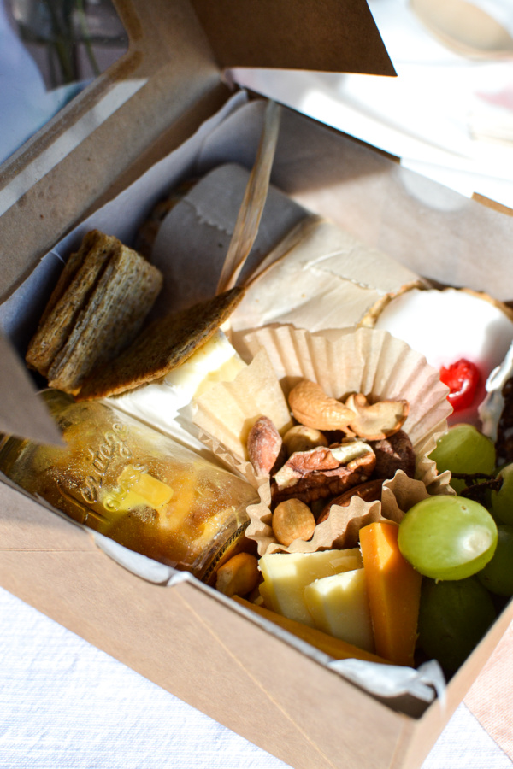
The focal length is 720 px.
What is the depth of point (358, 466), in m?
0.201
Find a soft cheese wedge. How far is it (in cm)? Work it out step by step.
Location: (182, 388)
Opposite edges: (139, 419), (233, 349)
Size in pixels = sqrt((233 - 139)^2 + (419 - 349)^2) = 117 px
Actual size ≈ 3.4 cm
Distance = focal length * actual size / size in pixels = 720 * 3.4 / 117 = 20.9 cm
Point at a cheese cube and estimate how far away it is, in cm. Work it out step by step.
Location: (298, 577)
Opposite edges: (262, 597), (357, 548)
Size in pixels = sqrt((357 - 262)^2 + (597 - 548)^2) = 107 px
Actual size ≈ 2.7 cm
Distance = focal length * actual size / size in pixels = 720 * 2.7 / 107 = 18.2 cm
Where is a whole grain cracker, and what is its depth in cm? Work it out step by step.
Location: (108, 318)
Opposite edges: (61, 388), (145, 260)
Size in pixels = sqrt((145 - 61)^2 + (388 - 260)^2) = 153 px
Actual size ≈ 4.7 cm
Distance = focal length * actual size / size in pixels = 720 * 4.7 / 153 = 22.1 cm
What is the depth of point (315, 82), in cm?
23.5
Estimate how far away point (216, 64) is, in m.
0.253
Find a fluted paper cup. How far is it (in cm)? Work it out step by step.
Location: (338, 379)
Opposite edges: (197, 405), (445, 428)
Size in pixels = sqrt((445 - 197)^2 + (428 - 405)^2) = 249 px
Actual size ≈ 7.2 cm
Distance = focal length * actual size / size in pixels = 720 * 7.2 / 249 = 20.8 cm
